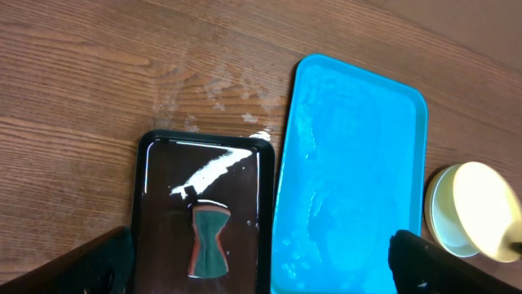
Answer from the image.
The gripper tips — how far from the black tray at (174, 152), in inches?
12.2
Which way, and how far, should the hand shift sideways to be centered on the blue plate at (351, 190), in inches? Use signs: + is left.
-6.3
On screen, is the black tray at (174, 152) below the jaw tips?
no
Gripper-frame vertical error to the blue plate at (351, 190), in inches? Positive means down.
8.1
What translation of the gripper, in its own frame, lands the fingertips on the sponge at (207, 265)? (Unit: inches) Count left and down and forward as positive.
[2.8, 8.8, 6.9]
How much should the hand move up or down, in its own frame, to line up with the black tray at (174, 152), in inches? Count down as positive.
3.9
